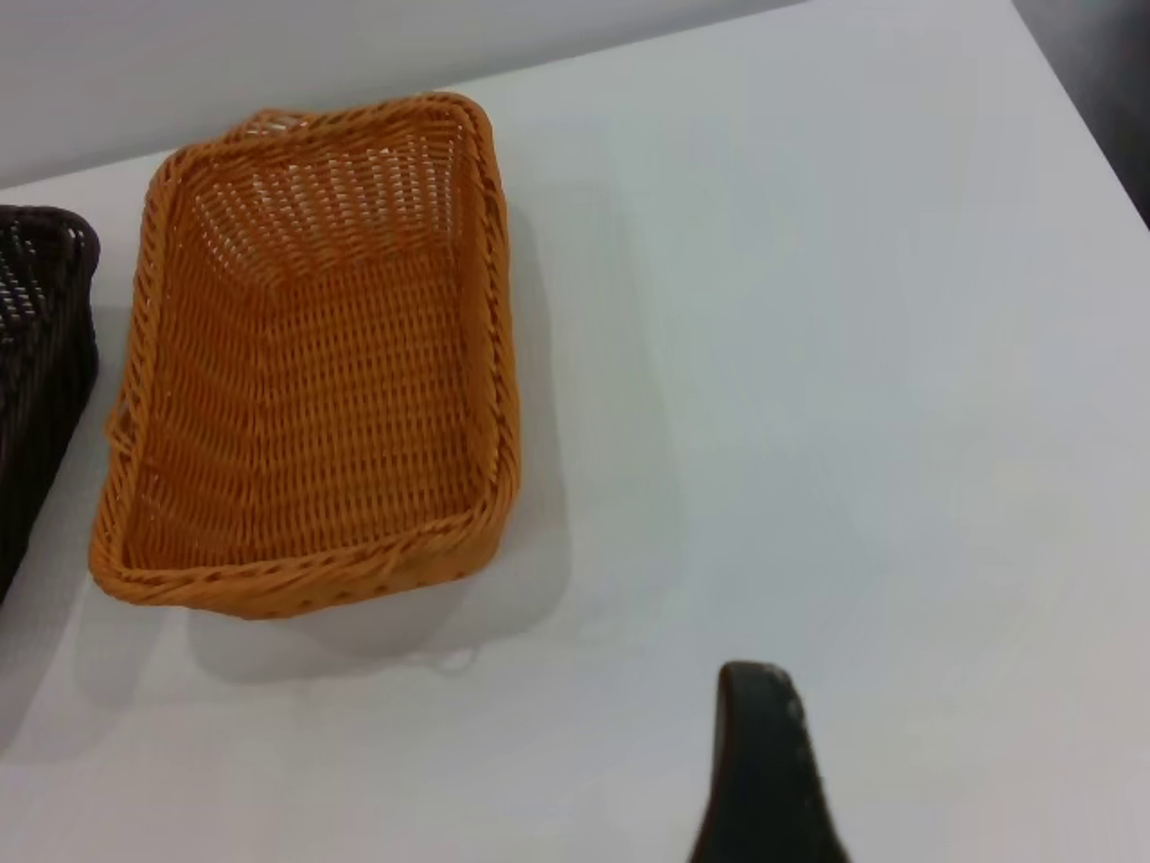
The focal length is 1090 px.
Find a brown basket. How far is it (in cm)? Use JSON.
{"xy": [315, 360], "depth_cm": 59.1}
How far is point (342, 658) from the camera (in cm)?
49.8
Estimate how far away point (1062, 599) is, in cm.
46.0
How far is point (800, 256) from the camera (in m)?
0.565
